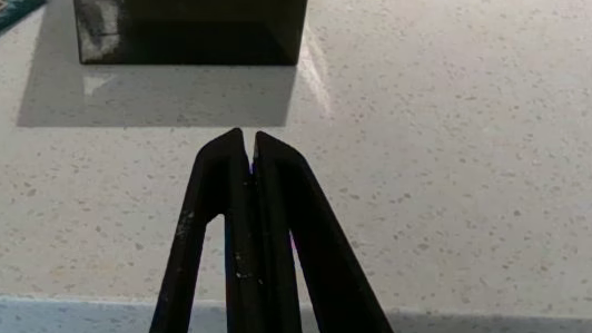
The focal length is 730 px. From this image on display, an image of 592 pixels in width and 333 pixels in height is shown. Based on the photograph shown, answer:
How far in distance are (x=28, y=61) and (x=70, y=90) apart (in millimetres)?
44

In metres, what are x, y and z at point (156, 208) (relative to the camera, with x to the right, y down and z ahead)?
(-0.068, 0.020, 0.345)

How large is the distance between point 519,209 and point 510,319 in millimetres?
73

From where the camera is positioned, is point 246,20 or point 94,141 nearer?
point 94,141

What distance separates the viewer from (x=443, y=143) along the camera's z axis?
16.24 inches

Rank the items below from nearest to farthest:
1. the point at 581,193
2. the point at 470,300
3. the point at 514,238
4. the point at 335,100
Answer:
the point at 470,300, the point at 514,238, the point at 581,193, the point at 335,100

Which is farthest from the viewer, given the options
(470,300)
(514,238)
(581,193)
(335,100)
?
(335,100)

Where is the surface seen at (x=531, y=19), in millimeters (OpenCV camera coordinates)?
(160, -101, 536)

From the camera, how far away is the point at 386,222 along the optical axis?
1.173 feet

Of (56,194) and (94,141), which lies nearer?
(56,194)

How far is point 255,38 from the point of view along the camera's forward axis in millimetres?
436

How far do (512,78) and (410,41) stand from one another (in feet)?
0.23

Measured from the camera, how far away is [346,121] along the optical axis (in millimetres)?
417

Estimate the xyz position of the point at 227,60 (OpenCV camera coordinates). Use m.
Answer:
(-0.043, -0.064, 0.443)

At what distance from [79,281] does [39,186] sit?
6.6 centimetres

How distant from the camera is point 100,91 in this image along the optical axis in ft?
1.35

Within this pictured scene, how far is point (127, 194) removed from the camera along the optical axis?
13.75 inches

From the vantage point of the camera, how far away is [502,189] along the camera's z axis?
1.269 feet

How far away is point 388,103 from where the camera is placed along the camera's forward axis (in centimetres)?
43.8

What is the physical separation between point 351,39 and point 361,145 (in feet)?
0.37

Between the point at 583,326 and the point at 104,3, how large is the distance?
0.956 ft

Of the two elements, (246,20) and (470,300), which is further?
(246,20)

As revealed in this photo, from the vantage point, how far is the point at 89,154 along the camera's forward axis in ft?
1.21
